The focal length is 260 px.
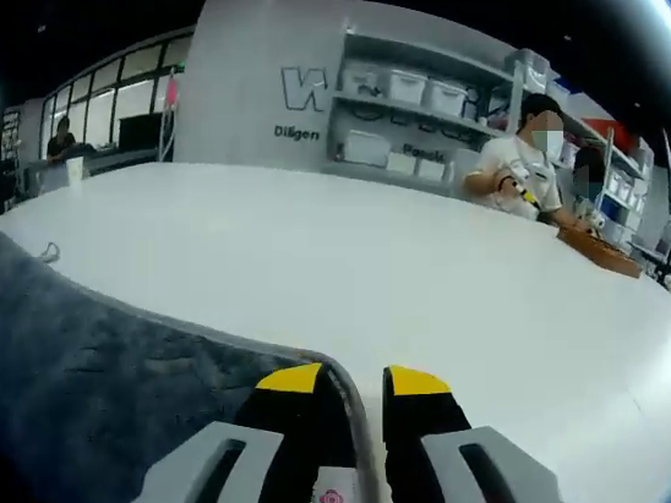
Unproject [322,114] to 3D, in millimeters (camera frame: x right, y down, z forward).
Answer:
(-134, -1322, 2256)

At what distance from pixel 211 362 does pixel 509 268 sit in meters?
0.375

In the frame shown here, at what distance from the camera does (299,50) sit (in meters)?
1.997

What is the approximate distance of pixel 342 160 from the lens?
6.870 ft

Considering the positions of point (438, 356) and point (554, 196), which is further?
point (554, 196)

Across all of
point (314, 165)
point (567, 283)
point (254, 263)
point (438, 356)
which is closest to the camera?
point (438, 356)

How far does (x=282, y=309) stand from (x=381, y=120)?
8.146ft

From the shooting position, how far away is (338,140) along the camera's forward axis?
6.909 ft

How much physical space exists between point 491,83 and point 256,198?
100.64 inches

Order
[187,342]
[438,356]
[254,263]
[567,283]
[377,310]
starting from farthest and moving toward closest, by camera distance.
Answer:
[567,283]
[254,263]
[377,310]
[438,356]
[187,342]

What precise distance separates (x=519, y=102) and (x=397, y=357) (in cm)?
240.4

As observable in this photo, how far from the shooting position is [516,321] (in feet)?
0.640

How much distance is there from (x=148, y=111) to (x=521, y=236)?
418.6 centimetres

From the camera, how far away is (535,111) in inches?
32.34

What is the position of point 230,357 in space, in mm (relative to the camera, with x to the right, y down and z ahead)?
(-57, 57, 123)

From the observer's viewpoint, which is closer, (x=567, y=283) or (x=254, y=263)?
(x=254, y=263)

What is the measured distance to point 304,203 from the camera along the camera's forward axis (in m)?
0.463

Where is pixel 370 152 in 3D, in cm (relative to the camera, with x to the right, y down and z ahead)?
(28.5, -82.1, 202.7)

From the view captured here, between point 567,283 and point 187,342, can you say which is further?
point 567,283

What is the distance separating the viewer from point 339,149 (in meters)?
2.112

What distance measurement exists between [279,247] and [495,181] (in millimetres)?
1036

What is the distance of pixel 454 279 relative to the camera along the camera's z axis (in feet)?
0.854

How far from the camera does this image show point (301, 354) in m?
0.140
